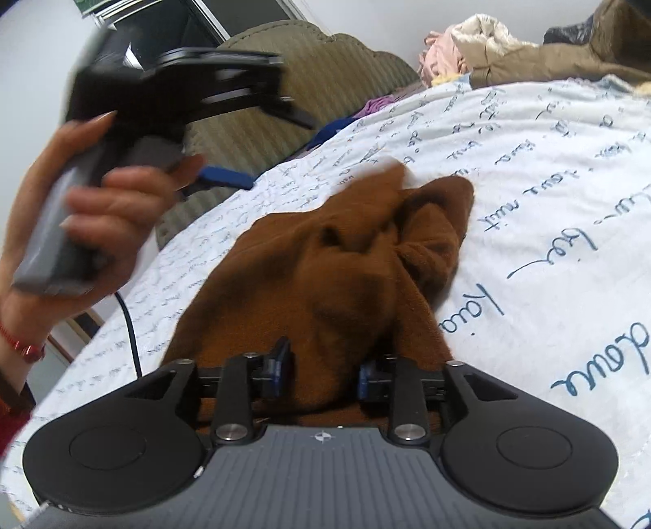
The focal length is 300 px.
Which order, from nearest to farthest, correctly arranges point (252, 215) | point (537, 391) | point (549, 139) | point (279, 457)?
1. point (279, 457)
2. point (537, 391)
3. point (549, 139)
4. point (252, 215)

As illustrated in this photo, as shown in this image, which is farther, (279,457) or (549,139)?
(549,139)

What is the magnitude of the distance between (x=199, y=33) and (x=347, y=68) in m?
0.946

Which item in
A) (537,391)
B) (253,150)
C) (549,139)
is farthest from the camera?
(253,150)

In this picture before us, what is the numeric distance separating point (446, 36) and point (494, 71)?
70.6 cm

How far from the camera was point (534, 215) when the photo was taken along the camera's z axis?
0.149 meters

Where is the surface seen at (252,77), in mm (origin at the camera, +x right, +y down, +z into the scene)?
(-40, -112, 142)

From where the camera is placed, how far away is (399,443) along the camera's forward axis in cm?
5.4

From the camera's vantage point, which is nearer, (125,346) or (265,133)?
(125,346)

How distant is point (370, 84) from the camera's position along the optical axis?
1.676 meters

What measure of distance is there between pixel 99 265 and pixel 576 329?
9.30 inches

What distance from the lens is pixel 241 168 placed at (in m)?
1.392

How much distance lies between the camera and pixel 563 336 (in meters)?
0.090

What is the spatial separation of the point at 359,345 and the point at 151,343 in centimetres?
34.0

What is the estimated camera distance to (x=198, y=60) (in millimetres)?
123

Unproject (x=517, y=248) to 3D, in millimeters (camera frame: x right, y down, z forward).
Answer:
(108, -14, 141)

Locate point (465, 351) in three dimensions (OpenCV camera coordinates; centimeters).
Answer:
(6.3, 3.5, 12.0)

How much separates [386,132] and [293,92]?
1.242m

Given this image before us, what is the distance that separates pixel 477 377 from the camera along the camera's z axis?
7.8 centimetres

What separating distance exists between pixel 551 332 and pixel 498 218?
0.317 feet

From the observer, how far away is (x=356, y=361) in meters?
0.106

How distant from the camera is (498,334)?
11.5cm

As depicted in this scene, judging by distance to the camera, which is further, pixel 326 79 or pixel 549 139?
pixel 326 79
